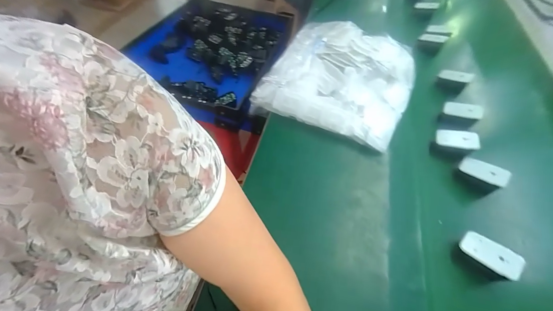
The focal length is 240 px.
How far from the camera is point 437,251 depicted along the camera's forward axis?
0.40 meters

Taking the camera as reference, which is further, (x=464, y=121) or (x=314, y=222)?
(x=464, y=121)

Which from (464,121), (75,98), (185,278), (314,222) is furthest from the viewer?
(464,121)

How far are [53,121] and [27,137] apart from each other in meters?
0.03

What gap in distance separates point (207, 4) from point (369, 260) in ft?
3.40

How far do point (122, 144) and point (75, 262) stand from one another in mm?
73

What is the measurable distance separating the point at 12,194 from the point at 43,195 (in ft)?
0.04

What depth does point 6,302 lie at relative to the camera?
132mm

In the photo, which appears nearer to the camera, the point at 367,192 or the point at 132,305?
the point at 132,305

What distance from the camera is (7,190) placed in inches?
4.75

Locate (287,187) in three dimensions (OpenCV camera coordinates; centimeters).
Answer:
(1.9, 5.6, 42.3)

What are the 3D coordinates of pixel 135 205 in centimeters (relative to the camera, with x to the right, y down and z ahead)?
(-8.9, 3.2, 15.5)

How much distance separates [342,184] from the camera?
0.42m

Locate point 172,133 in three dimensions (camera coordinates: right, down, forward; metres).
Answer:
(-0.070, -0.015, 0.164)

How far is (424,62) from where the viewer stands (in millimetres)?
666

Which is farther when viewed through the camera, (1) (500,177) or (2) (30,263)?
(1) (500,177)

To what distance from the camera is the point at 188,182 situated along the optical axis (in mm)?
174

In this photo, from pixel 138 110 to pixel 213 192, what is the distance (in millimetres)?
81

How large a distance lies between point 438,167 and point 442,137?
0.192ft

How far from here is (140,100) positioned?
6.09 inches

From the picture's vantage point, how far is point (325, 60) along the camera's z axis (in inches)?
21.95

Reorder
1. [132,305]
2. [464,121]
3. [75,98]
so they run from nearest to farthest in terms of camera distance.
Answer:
1. [75,98]
2. [132,305]
3. [464,121]

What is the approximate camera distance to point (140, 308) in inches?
8.70
